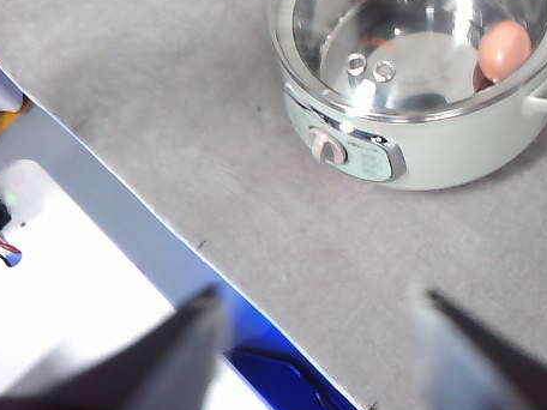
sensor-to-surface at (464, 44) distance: 498 mm
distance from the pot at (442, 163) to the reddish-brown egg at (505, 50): 115 mm
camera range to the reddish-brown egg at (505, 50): 435 mm
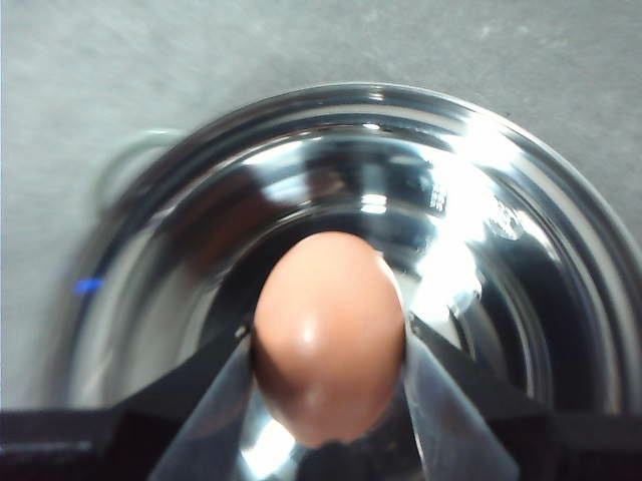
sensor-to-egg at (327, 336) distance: 105 mm
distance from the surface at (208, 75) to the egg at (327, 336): 371 mm
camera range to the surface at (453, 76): 378 mm
